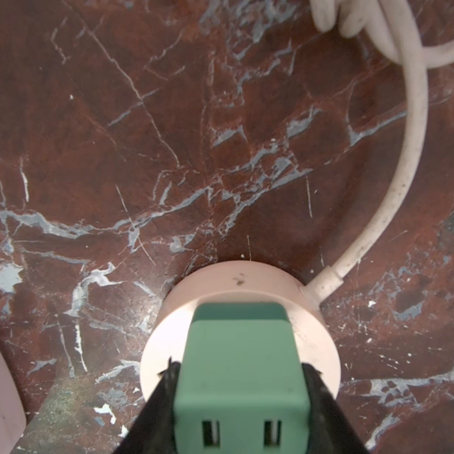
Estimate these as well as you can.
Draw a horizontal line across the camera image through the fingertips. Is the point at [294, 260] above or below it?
above

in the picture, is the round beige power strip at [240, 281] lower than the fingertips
no

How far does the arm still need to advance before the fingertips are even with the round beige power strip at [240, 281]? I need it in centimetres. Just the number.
3.3

